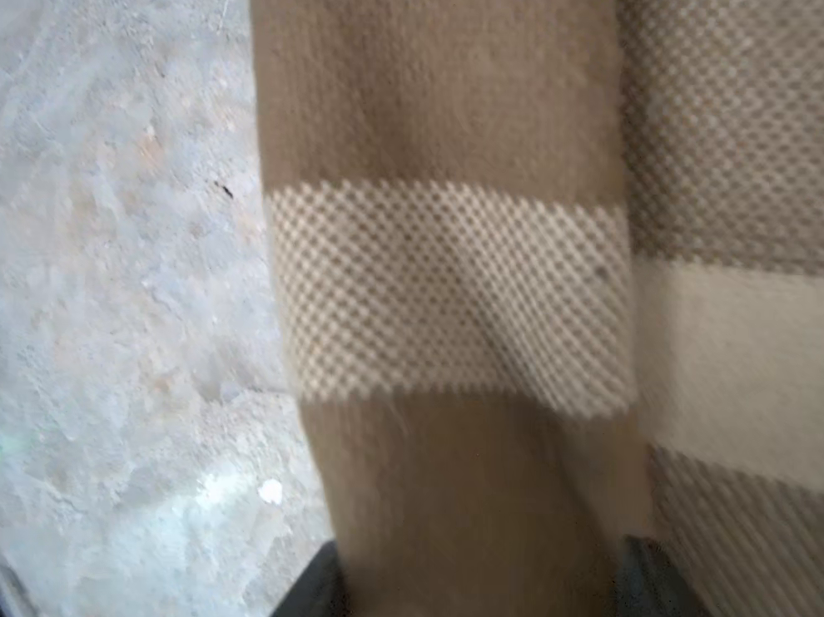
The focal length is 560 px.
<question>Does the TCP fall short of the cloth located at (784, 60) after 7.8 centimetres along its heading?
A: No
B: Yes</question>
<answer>A: No</answer>
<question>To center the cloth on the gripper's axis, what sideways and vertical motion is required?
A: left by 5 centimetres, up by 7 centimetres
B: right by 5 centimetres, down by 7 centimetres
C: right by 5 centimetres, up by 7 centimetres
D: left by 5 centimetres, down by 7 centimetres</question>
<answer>C: right by 5 centimetres, up by 7 centimetres</answer>
